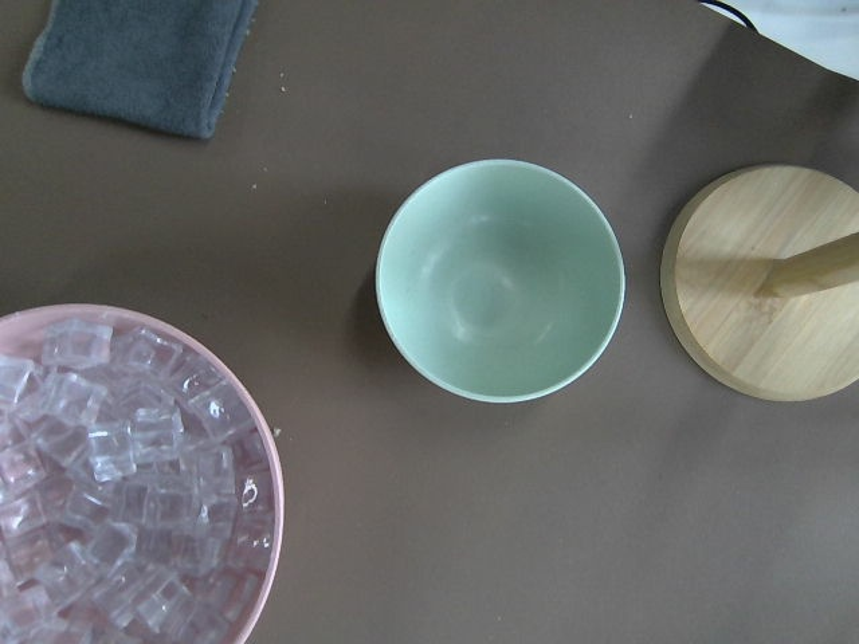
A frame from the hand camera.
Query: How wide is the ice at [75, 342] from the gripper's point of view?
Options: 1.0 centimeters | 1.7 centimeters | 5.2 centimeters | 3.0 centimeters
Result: 3.0 centimeters
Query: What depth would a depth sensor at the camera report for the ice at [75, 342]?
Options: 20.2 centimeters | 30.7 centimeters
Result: 30.7 centimeters
